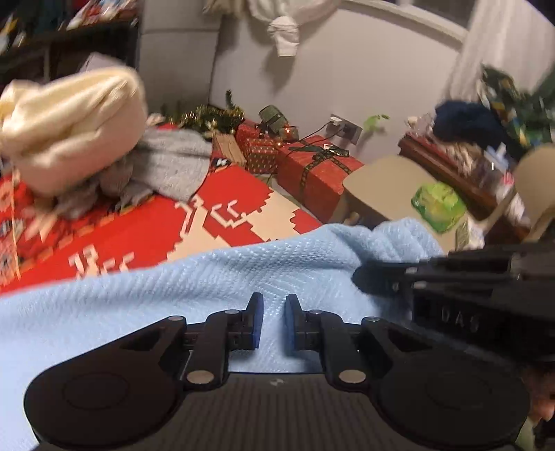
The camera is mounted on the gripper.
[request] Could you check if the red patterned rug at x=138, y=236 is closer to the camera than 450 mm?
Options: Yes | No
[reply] Yes
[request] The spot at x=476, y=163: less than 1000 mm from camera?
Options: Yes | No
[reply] Yes
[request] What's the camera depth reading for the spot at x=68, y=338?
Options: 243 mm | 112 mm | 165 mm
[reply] 112 mm
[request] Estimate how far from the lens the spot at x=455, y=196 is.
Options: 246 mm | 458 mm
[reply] 458 mm
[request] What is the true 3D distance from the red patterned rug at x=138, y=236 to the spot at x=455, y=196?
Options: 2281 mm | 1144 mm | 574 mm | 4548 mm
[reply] 574 mm
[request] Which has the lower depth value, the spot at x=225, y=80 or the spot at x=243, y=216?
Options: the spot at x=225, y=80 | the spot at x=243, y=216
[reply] the spot at x=243, y=216
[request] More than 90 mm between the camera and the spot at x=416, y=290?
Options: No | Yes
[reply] Yes
